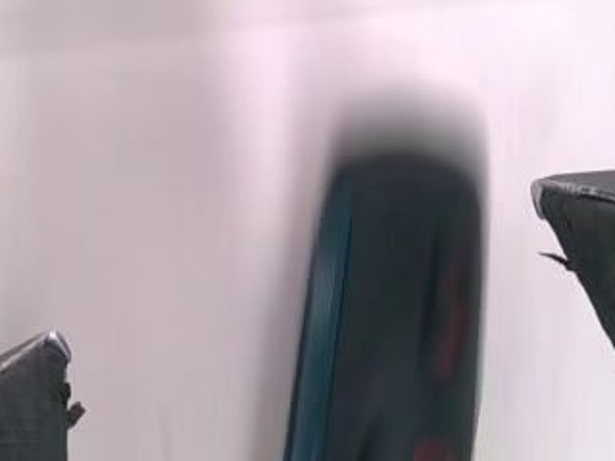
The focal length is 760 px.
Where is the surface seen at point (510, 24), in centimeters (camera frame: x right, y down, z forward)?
(4.5, -4.7, 17.6)

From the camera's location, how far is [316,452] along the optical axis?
14.8 centimetres

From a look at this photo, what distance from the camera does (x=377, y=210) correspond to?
16.0 cm

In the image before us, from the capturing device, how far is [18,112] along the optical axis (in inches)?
6.37

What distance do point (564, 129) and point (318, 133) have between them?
54 mm

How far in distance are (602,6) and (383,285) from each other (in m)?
0.084

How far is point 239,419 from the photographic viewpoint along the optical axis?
0.152 metres

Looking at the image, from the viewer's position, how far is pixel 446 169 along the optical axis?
0.543 feet

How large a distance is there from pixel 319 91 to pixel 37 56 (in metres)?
0.064

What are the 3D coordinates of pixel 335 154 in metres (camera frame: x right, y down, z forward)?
(0.006, -0.016, 0.166)

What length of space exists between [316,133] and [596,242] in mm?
84

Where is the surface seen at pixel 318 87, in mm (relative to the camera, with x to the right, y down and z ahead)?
(2, -32, 169)

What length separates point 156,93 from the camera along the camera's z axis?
166 mm

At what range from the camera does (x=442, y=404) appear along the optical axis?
0.151m

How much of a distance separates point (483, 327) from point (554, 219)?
5.8cm

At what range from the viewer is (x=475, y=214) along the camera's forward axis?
163mm

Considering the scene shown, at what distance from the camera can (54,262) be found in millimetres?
157

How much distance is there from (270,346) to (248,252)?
2.0cm
